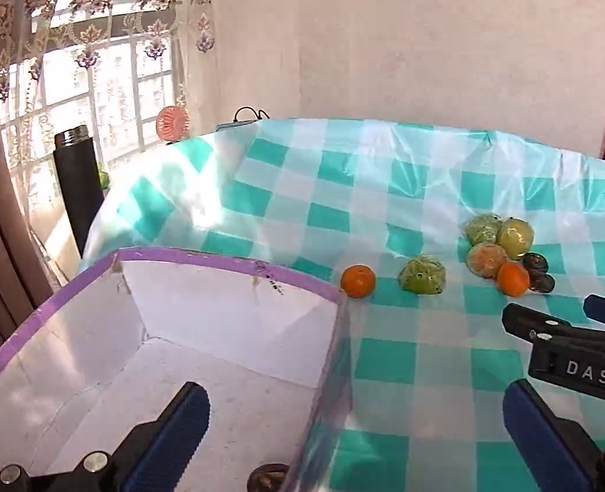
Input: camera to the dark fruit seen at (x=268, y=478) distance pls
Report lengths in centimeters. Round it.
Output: It's 21cm away.
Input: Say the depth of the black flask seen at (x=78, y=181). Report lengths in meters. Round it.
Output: That's 0.43m.
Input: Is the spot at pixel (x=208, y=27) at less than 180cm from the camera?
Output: Yes.
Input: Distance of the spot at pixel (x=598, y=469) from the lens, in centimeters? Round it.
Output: Somewhere near 5cm.
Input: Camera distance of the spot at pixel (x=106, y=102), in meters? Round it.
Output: I'd estimate 1.09m.
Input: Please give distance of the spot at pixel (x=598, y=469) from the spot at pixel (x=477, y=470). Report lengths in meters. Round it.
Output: I'd say 0.22m.
